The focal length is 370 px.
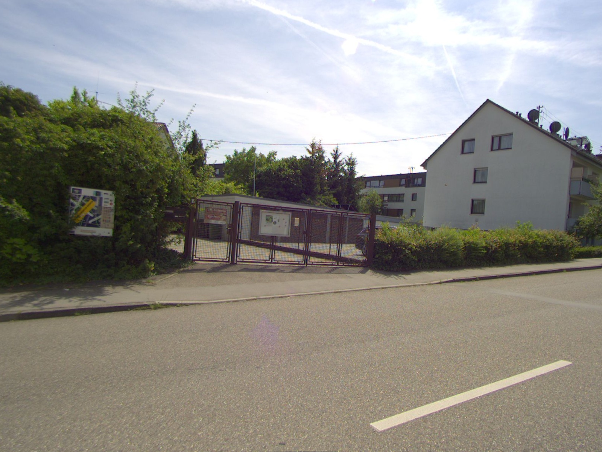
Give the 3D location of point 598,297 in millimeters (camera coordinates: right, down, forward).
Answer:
(6735, 1540, 8257)

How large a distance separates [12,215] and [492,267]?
43.6ft

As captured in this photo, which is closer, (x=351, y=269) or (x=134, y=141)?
(x=134, y=141)

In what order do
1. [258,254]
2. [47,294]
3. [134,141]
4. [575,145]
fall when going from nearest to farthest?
[47,294]
[134,141]
[258,254]
[575,145]

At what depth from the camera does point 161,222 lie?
1011 cm

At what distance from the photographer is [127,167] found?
8.59 m

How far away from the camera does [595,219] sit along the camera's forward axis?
2176 cm

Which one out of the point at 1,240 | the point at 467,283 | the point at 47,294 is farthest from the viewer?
the point at 467,283

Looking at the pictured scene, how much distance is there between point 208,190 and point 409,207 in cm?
5335

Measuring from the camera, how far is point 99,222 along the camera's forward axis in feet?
28.1

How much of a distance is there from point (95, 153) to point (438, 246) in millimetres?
10354

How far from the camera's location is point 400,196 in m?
71.5

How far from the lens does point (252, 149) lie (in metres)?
47.4

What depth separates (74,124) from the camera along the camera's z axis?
8.80 m

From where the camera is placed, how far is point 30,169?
26.4ft

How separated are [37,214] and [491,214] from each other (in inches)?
1261

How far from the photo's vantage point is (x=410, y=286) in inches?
364

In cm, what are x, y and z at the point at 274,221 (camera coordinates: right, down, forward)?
(-75, -12, 1062)

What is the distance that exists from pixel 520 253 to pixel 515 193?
57.6 ft

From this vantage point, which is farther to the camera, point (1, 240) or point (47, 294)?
point (1, 240)

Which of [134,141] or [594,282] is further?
[594,282]

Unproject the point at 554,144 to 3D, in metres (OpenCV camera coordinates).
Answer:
(19.29, -5.95, 27.90)

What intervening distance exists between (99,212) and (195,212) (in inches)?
90.1
